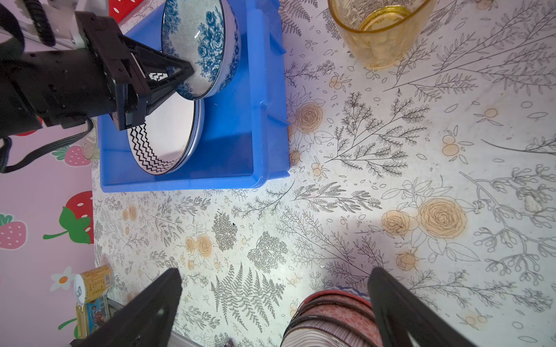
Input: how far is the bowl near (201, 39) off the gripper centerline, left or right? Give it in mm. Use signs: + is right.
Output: -93
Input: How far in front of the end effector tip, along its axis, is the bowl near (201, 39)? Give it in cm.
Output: 24.3
